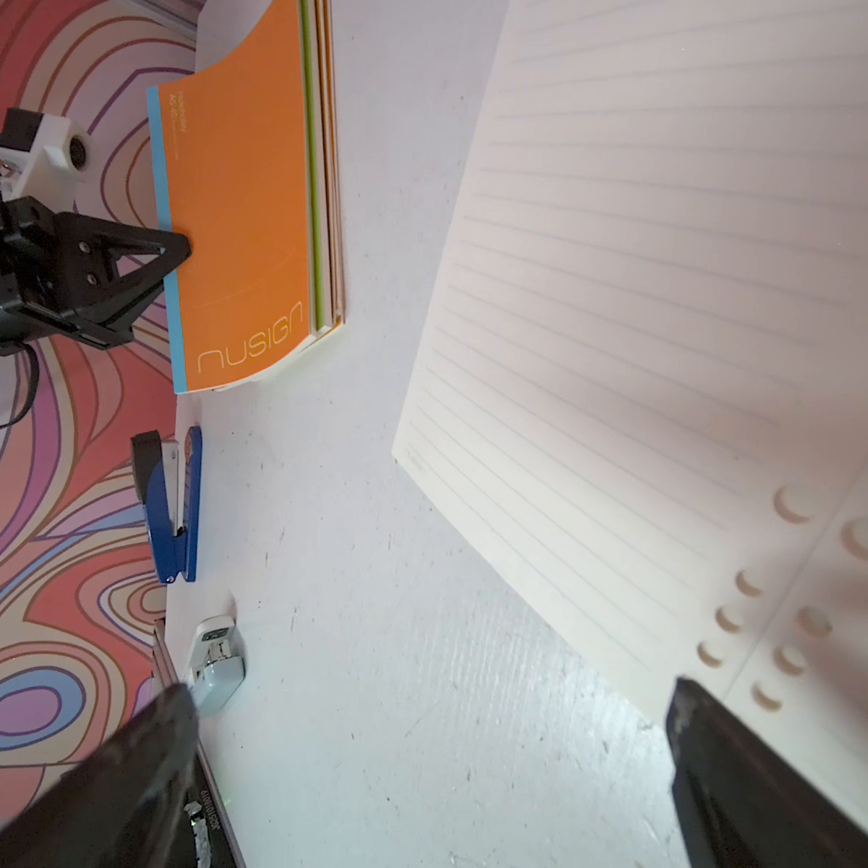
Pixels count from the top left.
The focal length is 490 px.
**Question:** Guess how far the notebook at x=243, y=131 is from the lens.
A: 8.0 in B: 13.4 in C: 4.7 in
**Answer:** B: 13.4 in

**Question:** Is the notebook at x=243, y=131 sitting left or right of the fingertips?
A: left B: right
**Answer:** A: left

